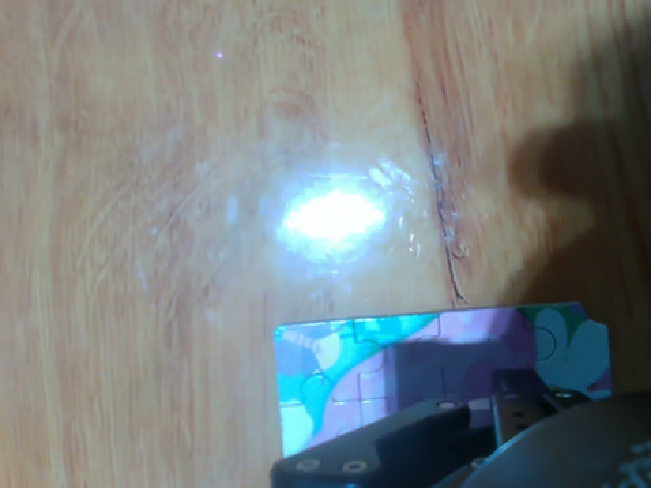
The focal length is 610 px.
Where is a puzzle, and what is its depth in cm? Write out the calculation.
Location: (365, 366)
Opposite edges: (279, 391), (609, 361)
Span in pixels = sqrt((609 - 279)**2 + (391 - 361)**2) = 331 px
Actual span ~ 12.0 cm
Distance = focal length * actual span / span in pixels = 610 * 12.0 / 331 = 22.1 cm
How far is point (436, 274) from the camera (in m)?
0.225
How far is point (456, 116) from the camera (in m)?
0.221
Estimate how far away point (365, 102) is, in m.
0.222
